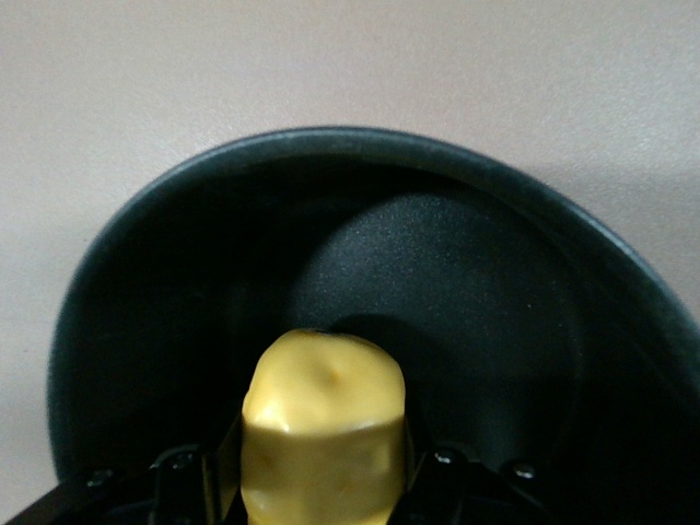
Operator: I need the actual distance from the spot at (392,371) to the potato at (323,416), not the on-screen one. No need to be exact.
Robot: 3 centimetres
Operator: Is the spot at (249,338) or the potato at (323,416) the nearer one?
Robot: the potato at (323,416)
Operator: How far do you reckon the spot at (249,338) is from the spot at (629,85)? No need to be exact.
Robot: 17 centimetres
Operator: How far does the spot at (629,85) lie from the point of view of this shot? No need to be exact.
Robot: 14 centimetres
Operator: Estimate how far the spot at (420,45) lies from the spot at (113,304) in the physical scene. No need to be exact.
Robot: 14 centimetres
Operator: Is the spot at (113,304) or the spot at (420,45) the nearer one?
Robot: the spot at (113,304)
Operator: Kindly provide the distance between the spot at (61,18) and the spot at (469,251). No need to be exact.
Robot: 21 centimetres
